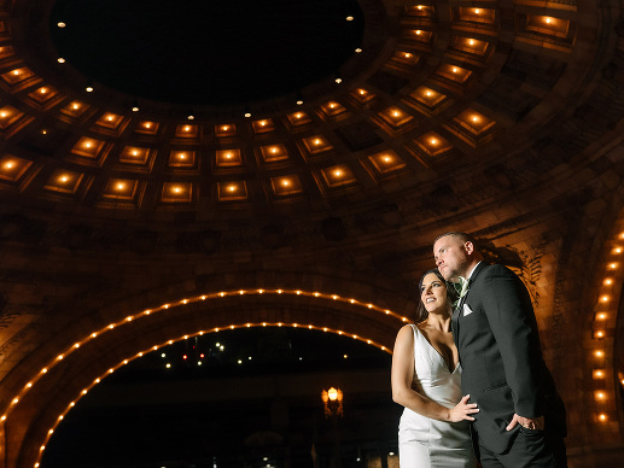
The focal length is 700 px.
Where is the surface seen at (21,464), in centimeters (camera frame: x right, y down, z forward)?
(-931, 740, 2341)

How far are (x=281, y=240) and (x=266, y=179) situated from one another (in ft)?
7.33

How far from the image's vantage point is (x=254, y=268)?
23847mm

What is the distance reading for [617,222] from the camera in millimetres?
18591

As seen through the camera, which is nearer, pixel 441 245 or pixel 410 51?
pixel 441 245

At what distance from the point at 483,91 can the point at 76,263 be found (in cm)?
1380

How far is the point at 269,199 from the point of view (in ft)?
77.5

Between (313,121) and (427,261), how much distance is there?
5.97 meters

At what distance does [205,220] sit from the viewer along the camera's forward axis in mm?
23737

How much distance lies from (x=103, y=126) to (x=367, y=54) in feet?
26.2

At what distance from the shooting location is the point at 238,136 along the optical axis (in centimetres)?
2120

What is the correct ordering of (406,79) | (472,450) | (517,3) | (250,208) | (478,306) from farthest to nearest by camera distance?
(250,208), (406,79), (517,3), (472,450), (478,306)

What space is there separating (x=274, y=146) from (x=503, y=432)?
18083 mm

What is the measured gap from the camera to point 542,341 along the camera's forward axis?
20541mm

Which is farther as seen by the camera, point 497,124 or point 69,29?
point 497,124

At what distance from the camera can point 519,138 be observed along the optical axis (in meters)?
19.5

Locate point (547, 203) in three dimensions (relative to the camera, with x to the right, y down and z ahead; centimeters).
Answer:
(689, -90, 2012)

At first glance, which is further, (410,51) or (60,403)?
(60,403)

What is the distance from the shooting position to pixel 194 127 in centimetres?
2074

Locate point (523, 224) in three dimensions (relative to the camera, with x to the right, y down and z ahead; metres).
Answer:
(6.33, -0.27, 20.68)

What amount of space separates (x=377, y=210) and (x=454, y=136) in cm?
379

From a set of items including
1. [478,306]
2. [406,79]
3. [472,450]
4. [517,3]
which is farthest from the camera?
[406,79]

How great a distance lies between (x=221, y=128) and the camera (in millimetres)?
20851
